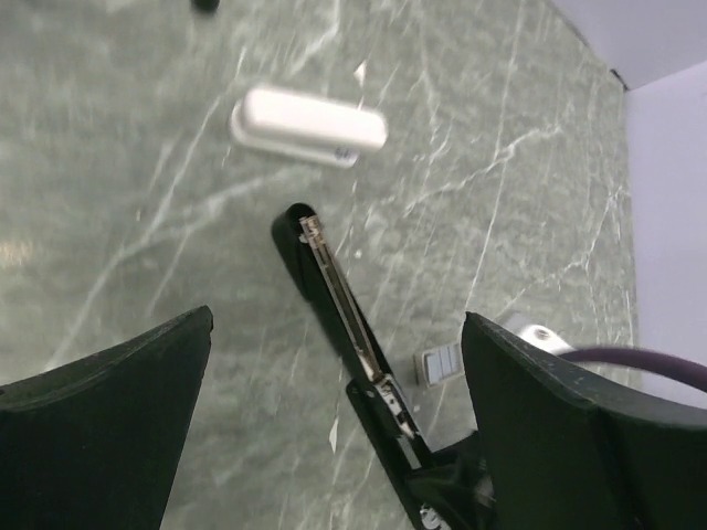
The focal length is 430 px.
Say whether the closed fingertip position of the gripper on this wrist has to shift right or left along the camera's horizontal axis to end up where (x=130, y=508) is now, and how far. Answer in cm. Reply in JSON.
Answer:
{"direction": "left", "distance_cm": 4.4}

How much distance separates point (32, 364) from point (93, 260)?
0.196 ft

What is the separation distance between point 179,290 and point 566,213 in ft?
1.708

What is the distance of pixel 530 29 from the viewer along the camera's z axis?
23.10 inches

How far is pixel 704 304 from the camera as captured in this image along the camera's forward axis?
26.36 inches

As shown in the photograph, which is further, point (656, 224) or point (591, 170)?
point (656, 224)

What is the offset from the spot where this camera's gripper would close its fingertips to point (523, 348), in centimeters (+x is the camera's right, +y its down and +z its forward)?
(4.8, 0.2, -4.2)

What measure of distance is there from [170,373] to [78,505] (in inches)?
1.59

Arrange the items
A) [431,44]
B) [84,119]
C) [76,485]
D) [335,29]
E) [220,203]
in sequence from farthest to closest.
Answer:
[431,44], [335,29], [220,203], [84,119], [76,485]

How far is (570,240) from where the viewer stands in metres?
0.585

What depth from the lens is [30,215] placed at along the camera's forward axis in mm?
221

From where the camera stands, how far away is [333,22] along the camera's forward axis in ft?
1.199

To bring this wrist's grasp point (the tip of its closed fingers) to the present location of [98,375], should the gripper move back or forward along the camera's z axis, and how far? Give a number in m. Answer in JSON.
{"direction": "back", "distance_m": 0.063}

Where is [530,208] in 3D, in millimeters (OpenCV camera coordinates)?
(219, -73, 528)

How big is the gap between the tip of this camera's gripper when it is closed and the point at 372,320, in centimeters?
20.7

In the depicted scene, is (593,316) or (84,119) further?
(593,316)

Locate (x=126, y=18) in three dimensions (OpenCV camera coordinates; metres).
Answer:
(-0.138, -0.153, 0.261)

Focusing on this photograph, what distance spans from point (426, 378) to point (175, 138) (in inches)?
10.41

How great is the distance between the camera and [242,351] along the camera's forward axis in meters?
0.282

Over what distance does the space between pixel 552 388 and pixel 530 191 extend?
1.647ft

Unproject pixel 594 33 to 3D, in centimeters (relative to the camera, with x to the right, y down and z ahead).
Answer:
(40.8, -39.4, 71.9)

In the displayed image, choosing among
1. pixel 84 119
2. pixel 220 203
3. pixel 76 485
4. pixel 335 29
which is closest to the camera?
pixel 76 485

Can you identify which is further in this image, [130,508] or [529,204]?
[529,204]

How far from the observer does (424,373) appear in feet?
1.198

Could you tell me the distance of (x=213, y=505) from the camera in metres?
0.259

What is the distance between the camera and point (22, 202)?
0.219 m

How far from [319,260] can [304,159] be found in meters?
0.089
